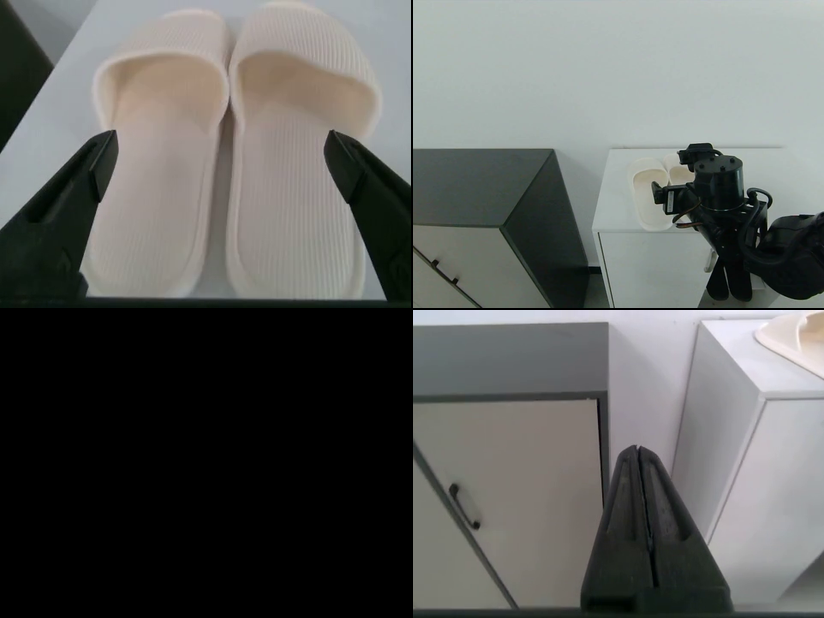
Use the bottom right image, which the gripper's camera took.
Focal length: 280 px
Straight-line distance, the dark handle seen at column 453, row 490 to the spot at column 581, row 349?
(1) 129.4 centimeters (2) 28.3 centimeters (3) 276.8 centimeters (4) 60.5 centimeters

(2)

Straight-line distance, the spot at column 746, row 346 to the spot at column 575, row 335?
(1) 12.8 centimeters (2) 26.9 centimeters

(2)

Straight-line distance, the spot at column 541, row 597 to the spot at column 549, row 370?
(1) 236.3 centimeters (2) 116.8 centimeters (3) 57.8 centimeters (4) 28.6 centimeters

(3)

